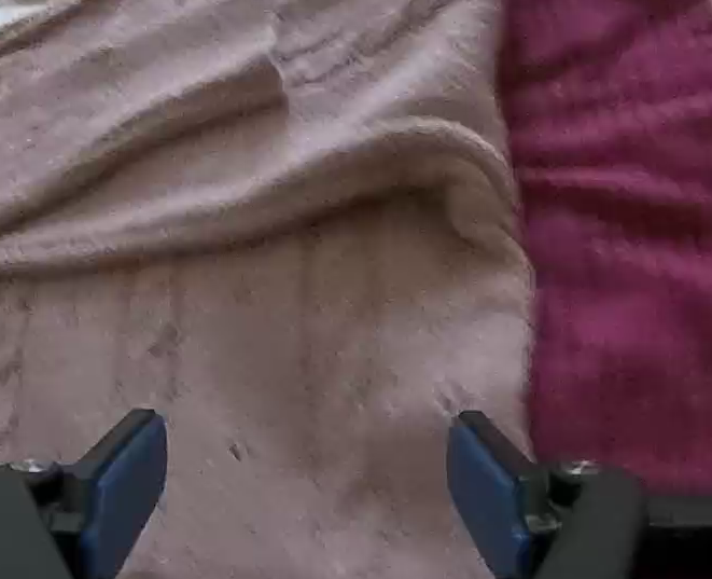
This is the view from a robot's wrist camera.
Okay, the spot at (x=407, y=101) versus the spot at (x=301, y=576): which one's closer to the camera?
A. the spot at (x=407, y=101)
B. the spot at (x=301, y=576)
B
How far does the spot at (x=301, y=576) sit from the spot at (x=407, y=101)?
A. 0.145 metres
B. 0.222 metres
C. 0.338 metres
A
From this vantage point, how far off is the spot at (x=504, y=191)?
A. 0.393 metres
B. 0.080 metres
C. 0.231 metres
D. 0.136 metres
C
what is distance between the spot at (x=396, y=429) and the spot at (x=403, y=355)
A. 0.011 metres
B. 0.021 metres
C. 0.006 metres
B
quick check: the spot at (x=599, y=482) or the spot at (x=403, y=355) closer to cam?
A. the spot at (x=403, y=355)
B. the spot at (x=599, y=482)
B
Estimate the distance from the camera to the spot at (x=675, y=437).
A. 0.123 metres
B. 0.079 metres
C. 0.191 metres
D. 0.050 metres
C
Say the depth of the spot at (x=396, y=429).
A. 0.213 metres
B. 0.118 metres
A
